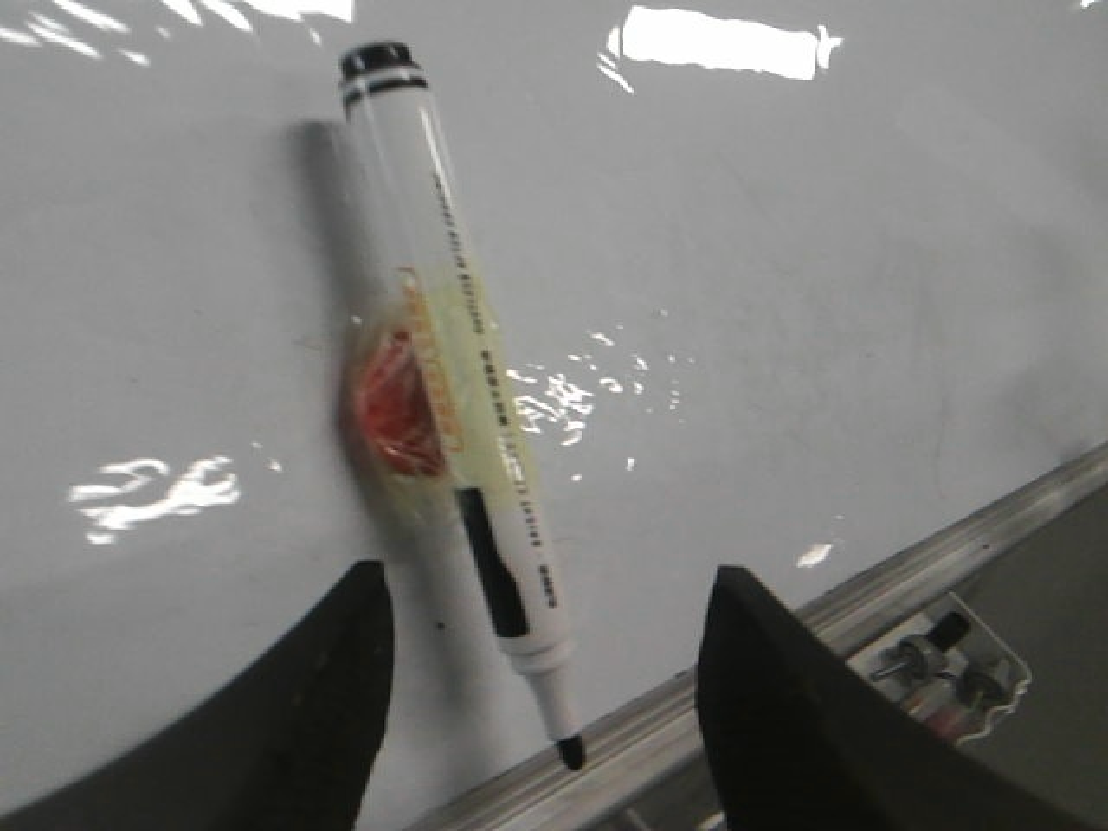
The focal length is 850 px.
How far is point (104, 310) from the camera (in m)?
0.14
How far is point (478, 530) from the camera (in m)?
0.15
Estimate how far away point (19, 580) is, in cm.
13.0
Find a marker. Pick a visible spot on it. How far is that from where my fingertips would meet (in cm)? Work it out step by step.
Where the fingertips would meet: pixel (552, 623), depth: about 11.6 cm
Marker: pixel (421, 241), depth: about 14.8 cm
Forward = object depth - fingertip depth = 14.8 - 11.6 = 3.2 cm
Right of the fingertips: about -2.3 cm
Down from the fingertips: about -5.7 cm
Straight-line distance = sqrt(forward^2 + right^2 + down^2) = sqrt(3.2^2 + (-2.3)^2 + (-5.7)^2) = 6.9 cm
